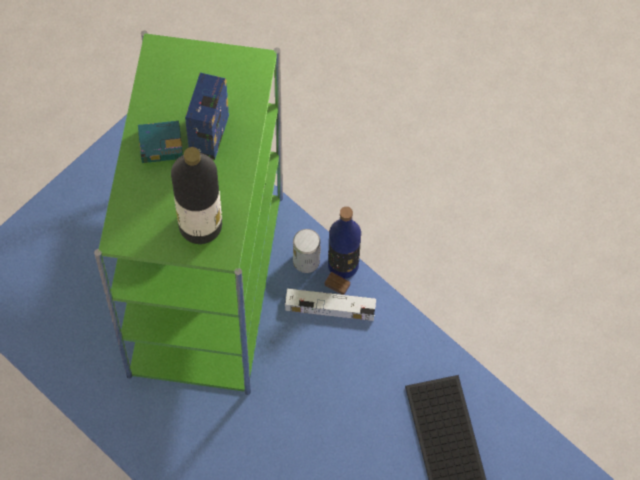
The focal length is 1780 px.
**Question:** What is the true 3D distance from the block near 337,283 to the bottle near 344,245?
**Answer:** Somewhere around 0.18 meters.

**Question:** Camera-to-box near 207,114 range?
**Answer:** Depth: 3.50 meters.

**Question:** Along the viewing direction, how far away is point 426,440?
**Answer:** Point 426,440 sits about 4.14 meters away.

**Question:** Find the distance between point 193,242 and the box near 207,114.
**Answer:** My estimate is 0.26 meters.

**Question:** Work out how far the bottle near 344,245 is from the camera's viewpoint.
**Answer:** Maybe 4.15 meters.

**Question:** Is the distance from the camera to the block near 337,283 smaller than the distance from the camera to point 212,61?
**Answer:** No

